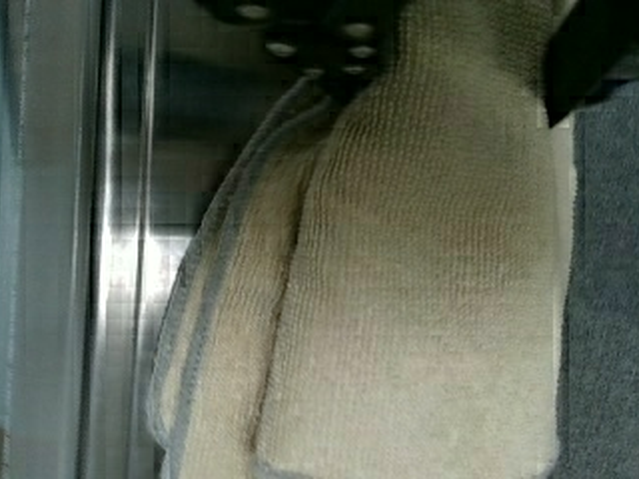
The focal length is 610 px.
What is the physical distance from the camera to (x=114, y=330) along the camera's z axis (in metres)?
0.17

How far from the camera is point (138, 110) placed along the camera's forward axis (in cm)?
16.4

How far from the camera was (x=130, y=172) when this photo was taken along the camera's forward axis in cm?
16.6

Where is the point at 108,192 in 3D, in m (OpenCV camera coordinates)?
(-0.057, -0.013, 0.167)

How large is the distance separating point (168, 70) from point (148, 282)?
5.7cm

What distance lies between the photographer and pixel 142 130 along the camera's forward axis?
0.540 ft

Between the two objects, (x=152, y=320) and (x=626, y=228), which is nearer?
(x=152, y=320)

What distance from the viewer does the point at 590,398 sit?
1.160 ft

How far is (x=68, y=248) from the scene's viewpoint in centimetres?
17.0

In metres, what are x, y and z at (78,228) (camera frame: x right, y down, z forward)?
(-0.065, -0.003, 0.169)

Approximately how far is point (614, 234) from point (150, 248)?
31.1cm

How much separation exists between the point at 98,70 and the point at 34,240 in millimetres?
50

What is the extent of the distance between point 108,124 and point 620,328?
1.013 ft

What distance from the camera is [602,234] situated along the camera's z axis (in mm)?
386

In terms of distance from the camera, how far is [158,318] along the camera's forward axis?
16.8cm

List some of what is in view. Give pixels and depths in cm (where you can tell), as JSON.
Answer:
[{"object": "towel", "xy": [398, 300]}, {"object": "oven", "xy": [48, 248], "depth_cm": 17.2}]

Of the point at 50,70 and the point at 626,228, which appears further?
the point at 626,228

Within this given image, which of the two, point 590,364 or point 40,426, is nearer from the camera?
point 40,426
